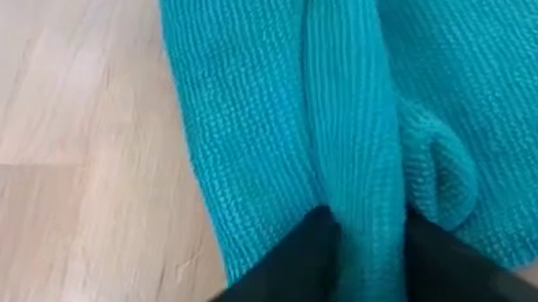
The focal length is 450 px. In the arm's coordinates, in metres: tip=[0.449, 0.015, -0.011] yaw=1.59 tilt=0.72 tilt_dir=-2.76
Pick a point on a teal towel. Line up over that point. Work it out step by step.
Teal towel: pixel (418, 66)
Spot straight below the gripper: (368, 238)
Gap right in the picture: about 0.014 m
Gap up in the picture: about 0.050 m
Picture right, in the arm's axes = (cos(yaw), sin(yaw)) = (cos(1.59), sin(1.59)) = (-0.019, 1.000)
Picture up, in the arm's axes = (-sin(yaw), cos(yaw)) = (-1.000, -0.019)
Move = gap right * picture right + gap up * picture up = 0.014 * (-0.019, 1.000) + 0.050 * (-1.000, -0.019) = (-0.050, 0.013) m
New position = tip + move = (0.449, 0.015) + (-0.050, 0.013) = (0.399, 0.028) m
Distance to move = sqrt((-0.050)^2 + 0.013^2) = 0.052 m
Already lined up (within 0.02 m)? 0.052 >= 0.02, so no
